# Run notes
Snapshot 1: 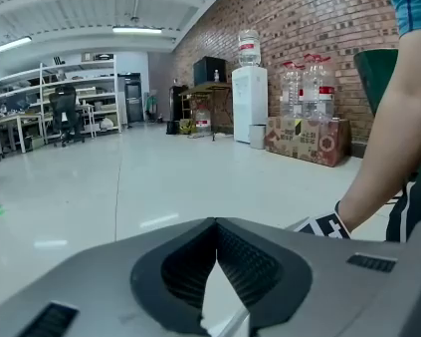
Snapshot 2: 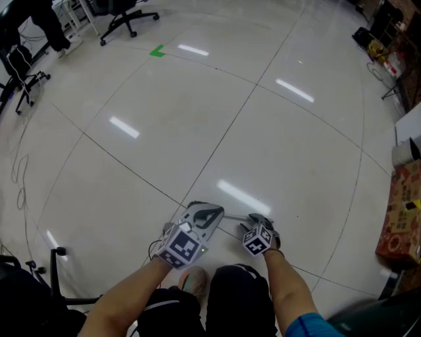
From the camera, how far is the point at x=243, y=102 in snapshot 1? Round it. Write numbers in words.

One hundred fifty-four centimetres

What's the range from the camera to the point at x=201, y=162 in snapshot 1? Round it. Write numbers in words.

One hundred eighteen centimetres

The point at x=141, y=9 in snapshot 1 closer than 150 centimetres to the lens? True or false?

False

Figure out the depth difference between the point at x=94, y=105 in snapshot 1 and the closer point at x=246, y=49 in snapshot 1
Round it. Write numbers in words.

One hundred seventy-eight centimetres

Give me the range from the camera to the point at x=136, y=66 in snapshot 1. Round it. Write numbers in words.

Four hundred ninety-six centimetres

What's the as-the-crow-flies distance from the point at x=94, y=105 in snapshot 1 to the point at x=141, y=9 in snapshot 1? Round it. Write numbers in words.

Two hundred sixty-eight centimetres

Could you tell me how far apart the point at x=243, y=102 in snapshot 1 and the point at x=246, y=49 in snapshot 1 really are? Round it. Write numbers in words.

Sixty-two centimetres

